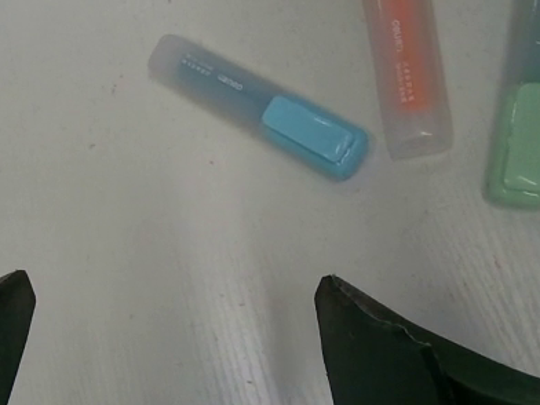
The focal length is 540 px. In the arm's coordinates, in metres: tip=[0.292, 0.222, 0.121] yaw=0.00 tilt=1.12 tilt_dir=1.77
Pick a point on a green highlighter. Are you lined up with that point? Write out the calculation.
Green highlighter: pixel (528, 152)
Spot straight below the gripper: (269, 306)
Error right in the image ≈ 0.104 m
Error up in the image ≈ 0.055 m
Image right, in the arm's axes = (cos(yaw), sin(yaw)) = (cos(0.00), sin(0.00)) = (1.000, 0.000)
Image up, in the arm's axes = (-sin(yaw), cos(yaw)) = (0.000, 1.000)
Move = error right × image right + error up × image up = 0.104 × (1.000, 0.000) + 0.055 × (0.000, 1.000) = (0.104, 0.055) m
Goal = tip + move = (0.292, 0.222) + (0.104, 0.055) = (0.396, 0.277) m
Distance to move = √(0.104² + 0.055²) = 0.118 m
Lined up (within 0.02 m)? 0.118 ≥ 0.02, so no
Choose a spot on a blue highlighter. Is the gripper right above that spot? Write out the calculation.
Blue highlighter: pixel (328, 143)
Spot straight below the gripper: (269, 306)
Error right in the image ≈ 0.031 m
Error up in the image ≈ 0.067 m
Image right, in the arm's axes = (cos(yaw), sin(yaw)) = (cos(0.00), sin(0.00)) = (1.000, 0.000)
Image up, in the arm's axes = (-sin(yaw), cos(yaw)) = (0.000, 1.000)
Move = error right × image right + error up × image up = 0.031 × (1.000, 0.000) + 0.067 × (0.000, 1.000) = (0.031, 0.067) m
Goal = tip + move = (0.292, 0.222) + (0.031, 0.067) = (0.323, 0.289) m
Distance to move = √(0.031² + 0.067²) = 0.074 m
Lined up (within 0.02 m)? 0.074 ≥ 0.02, so no
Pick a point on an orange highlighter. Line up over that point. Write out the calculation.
Orange highlighter: pixel (418, 124)
Spot straight below the gripper: (269, 306)
Error right in the image ≈ 0.067 m
Error up in the image ≈ 0.072 m
Image right, in the arm's axes = (cos(yaw), sin(yaw)) = (cos(0.00), sin(0.00)) = (1.000, 0.000)
Image up, in the arm's axes = (-sin(yaw), cos(yaw)) = (0.000, 1.000)
Move = error right × image right + error up × image up = 0.067 × (1.000, 0.000) + 0.072 × (0.000, 1.000) = (0.067, 0.072) m
Goal = tip + move = (0.292, 0.222) + (0.067, 0.072) = (0.359, 0.294) m
Distance to move = √(0.067² + 0.072²) = 0.098 m
Already lined up (within 0.02 m)? 0.098 ≥ 0.02, so no
